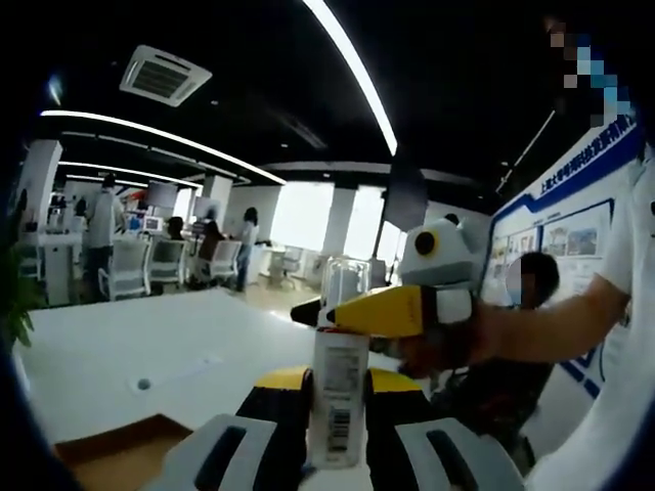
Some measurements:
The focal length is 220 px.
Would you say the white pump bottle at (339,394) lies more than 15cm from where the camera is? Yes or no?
no
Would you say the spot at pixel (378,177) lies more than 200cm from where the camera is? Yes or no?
yes
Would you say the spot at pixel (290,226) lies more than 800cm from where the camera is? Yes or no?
no
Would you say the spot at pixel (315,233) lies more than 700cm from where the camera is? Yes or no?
no
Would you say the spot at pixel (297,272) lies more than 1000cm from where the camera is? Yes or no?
no
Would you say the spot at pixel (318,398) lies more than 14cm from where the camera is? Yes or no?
no
